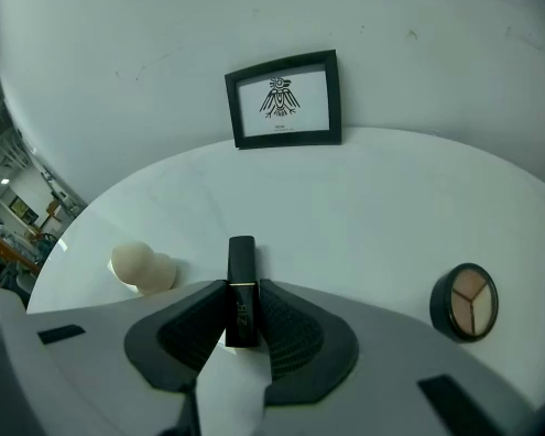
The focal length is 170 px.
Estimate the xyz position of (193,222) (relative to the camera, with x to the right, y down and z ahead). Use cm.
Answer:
(-8.7, 0.7, 17.1)

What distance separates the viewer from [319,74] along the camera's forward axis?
0.16m

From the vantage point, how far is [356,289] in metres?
0.11

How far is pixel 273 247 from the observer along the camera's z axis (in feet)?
0.45

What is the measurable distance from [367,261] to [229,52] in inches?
11.35

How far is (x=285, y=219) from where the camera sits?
152 millimetres

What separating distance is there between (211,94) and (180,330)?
0.30m

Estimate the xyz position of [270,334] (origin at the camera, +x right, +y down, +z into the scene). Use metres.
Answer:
(0.001, 0.077, 0.101)

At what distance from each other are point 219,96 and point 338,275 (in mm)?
287

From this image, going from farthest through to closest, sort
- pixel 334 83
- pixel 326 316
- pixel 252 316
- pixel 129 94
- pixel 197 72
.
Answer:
1. pixel 129 94
2. pixel 197 72
3. pixel 334 83
4. pixel 252 316
5. pixel 326 316

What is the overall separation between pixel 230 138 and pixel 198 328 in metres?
0.29

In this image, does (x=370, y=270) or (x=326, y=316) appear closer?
(x=326, y=316)

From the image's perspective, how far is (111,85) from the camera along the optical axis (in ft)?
0.66

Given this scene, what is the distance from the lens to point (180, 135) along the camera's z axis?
30.0 cm

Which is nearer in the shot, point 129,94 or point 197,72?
point 197,72

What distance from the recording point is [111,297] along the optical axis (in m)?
0.12

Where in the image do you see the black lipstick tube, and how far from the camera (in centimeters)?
[242,289], 11.0 centimeters

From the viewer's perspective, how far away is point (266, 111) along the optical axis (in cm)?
20.3
